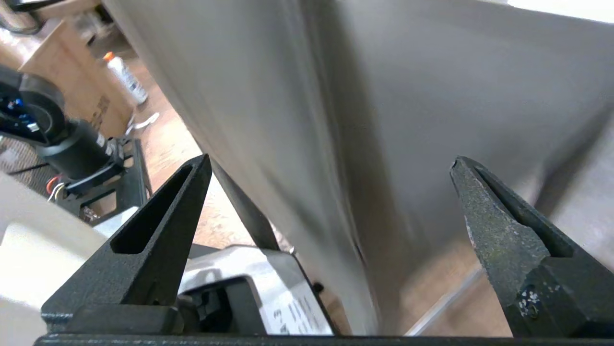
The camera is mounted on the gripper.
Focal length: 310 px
Tell me how far into the scene the spot at (489, 319) sits, measured from the camera. In inches, please. Number only. Answer: 26
Measure the spot at (489, 319) to the spot at (524, 45), straight line. In inches, please. Number only. Answer: 23
Guess how far the spot at (501, 324) is from the lens. In inches, please. Number only. Answer: 26
Estimate the distance that separates the spot at (476, 25) and the spot at (501, 324). In inches, please. Number only. Answer: 24
Quick one: depth of the spot at (476, 25) (inches)? Number only. Answer: 15
how far away is the spot at (553, 19) from the camera in this shot
In inches, please. Number only. Answer: 14
What distance is the spot at (526, 30) from the camera at (inches)? Number only. Answer: 13
